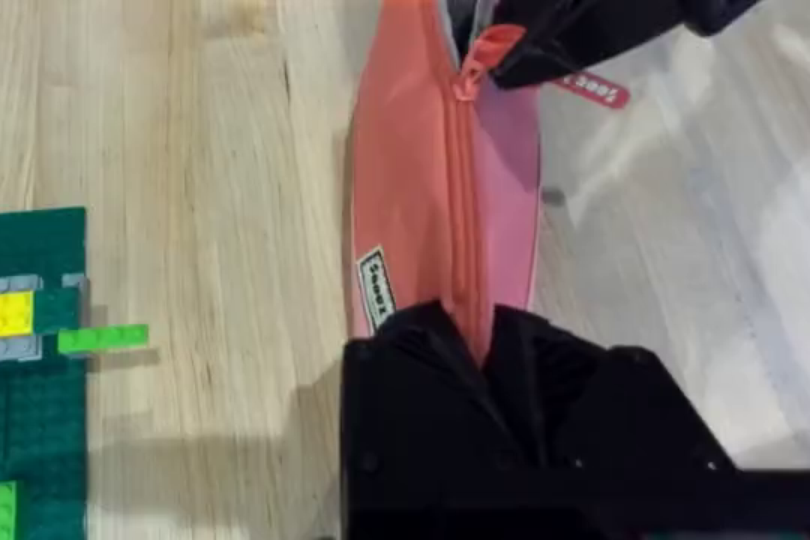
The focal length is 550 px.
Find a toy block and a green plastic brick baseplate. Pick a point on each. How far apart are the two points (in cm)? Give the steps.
Toy block: pixel (107, 338), depth ≈ 20.3 cm
Green plastic brick baseplate: pixel (0, 432), depth ≈ 23.5 cm
Gap across the image ≈ 7.4 cm
Depth gap = 23.5 - 20.3 = 3.2 cm
Distance = sqrt(gap across the image^2 + depth gap^2) = sqrt(7.4^2 + 3.2^2) = 8.1 cm
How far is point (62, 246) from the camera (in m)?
0.27
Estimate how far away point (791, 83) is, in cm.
35.4
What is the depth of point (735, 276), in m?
0.30
